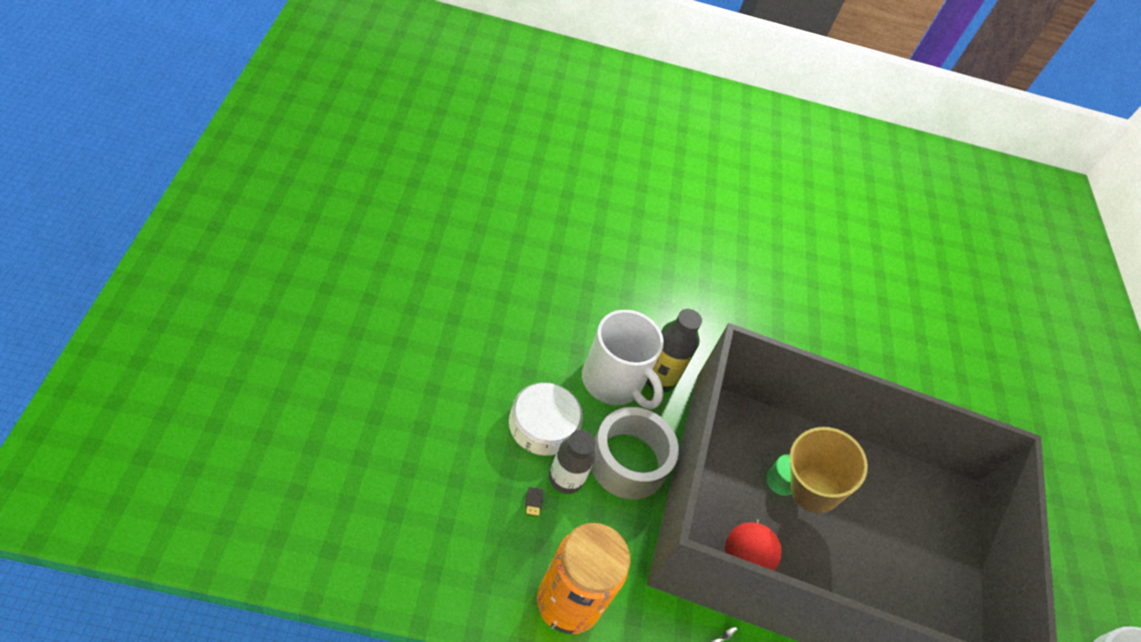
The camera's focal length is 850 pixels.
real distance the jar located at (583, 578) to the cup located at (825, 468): 37.2 cm
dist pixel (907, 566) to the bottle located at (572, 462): 43.1 cm
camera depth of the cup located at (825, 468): 101.5 cm
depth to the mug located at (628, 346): 110.2 cm
